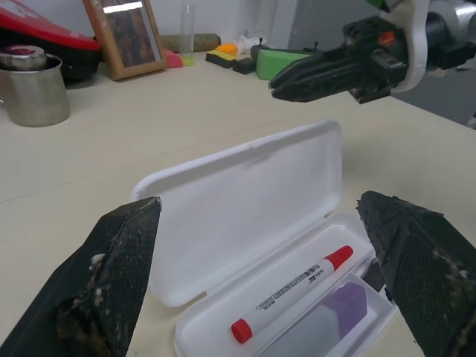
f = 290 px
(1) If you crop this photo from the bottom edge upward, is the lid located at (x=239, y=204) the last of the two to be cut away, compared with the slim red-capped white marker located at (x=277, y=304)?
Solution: yes
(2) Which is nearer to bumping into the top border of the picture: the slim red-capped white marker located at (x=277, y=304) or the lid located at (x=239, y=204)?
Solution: the lid
